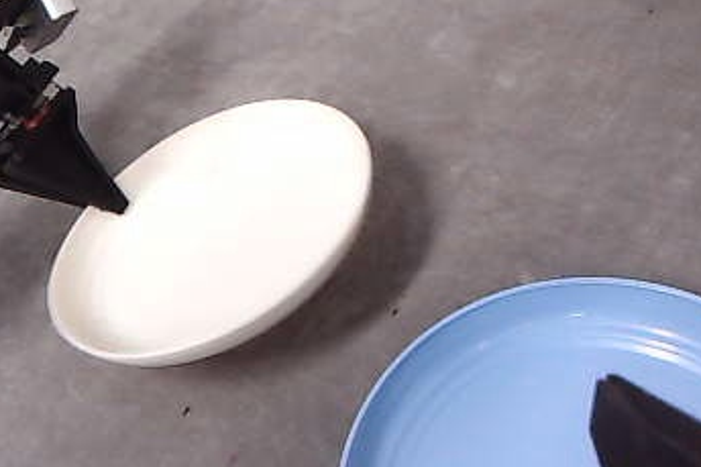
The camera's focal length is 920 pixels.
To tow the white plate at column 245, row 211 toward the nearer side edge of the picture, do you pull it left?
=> yes
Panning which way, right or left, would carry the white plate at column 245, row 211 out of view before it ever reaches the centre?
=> right
